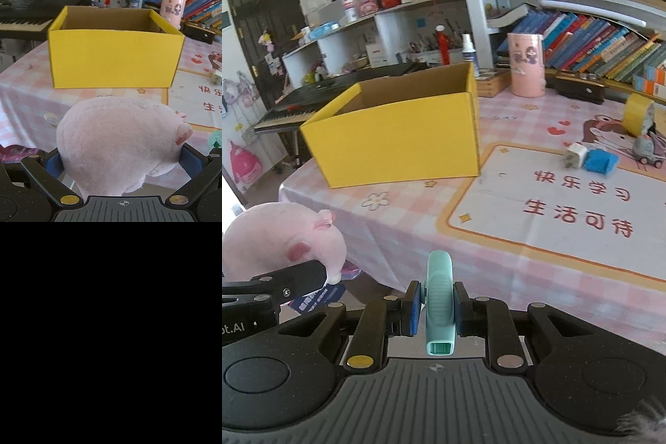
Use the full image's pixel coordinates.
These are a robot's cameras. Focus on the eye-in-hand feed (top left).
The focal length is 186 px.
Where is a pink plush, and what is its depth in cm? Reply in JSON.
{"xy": [119, 140], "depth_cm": 10.9}
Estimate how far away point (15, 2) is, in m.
0.785
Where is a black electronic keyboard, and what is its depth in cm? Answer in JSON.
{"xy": [0, 21], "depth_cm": 64.7}
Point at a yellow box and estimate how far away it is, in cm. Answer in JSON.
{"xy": [114, 58], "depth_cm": 31.3}
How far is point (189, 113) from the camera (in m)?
0.331
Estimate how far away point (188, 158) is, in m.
0.115
